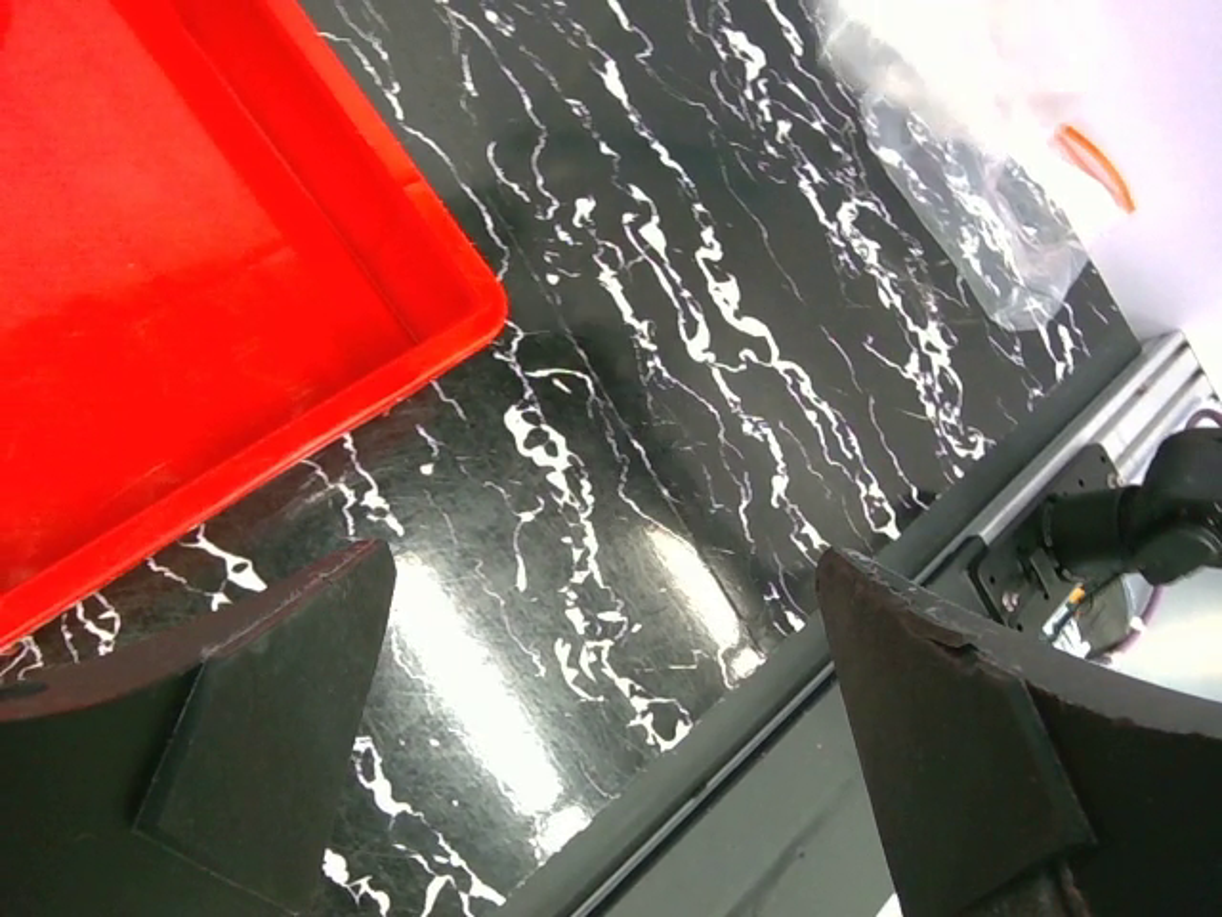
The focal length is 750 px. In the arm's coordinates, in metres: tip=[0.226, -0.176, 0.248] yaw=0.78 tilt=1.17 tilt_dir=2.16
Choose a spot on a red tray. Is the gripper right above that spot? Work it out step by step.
Red tray: pixel (235, 268)
Going straight down, the gripper lands at: (400, 621)
Error right in the picture ~ -0.094 m
Error up in the picture ~ 0.163 m
Picture right, in the arm's axes = (cos(yaw), sin(yaw)) = (cos(0.78), sin(0.78)) = (0.711, 0.703)
Picture up, in the arm's axes = (-sin(yaw), cos(yaw)) = (-0.703, 0.711)
Move = error right * picture right + error up * picture up = -0.094 * (0.711, 0.703) + 0.163 * (-0.703, 0.711) = (-0.181, 0.050) m
Target = tip + move = (0.226, -0.176) + (-0.181, 0.050) = (0.045, -0.126) m
Length of the move = sqrt((-0.181)**2 + 0.050**2) = 0.188 m
Lined up (within 0.02 m)? 0.188 >= 0.02, so no
